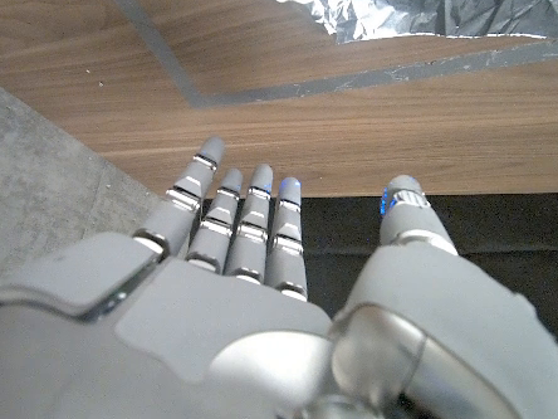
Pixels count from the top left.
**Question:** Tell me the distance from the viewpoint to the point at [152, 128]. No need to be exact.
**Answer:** 0.36 m.

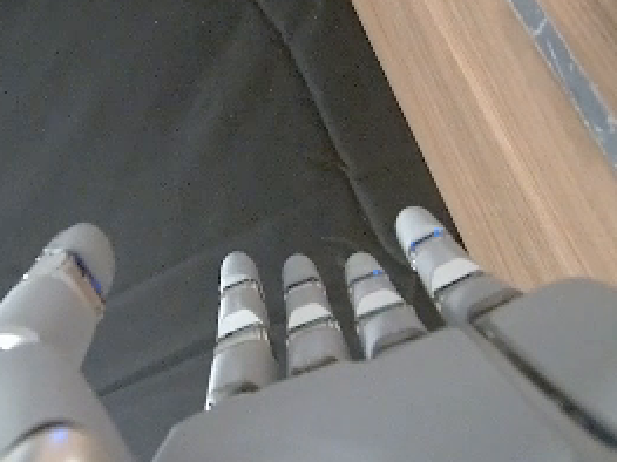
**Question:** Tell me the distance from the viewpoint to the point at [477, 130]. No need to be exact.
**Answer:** 0.42 m.

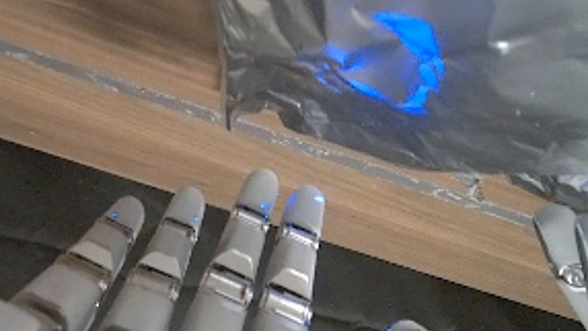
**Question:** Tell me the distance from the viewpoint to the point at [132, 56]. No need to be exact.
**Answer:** 0.23 m.

